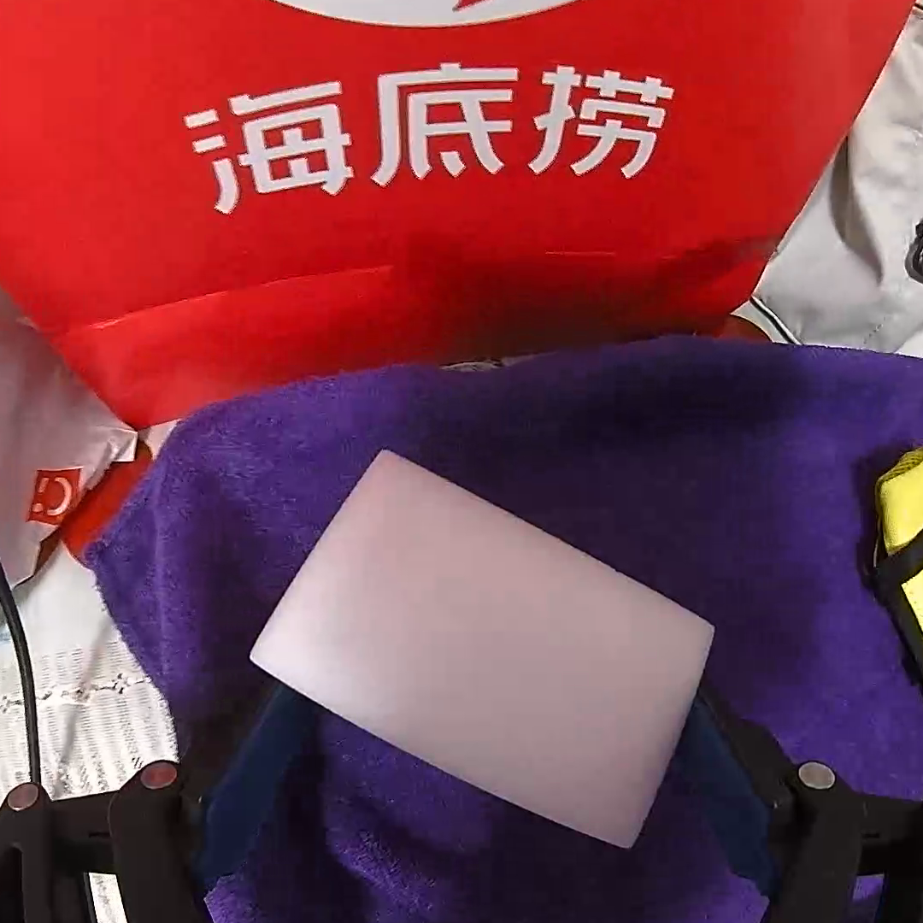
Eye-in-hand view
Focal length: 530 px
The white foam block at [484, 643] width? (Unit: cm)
4.9 cm
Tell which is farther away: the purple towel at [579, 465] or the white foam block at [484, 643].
the purple towel
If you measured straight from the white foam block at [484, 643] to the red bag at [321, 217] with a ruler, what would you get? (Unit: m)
0.094 m
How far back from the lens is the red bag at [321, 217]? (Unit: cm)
9.5 cm
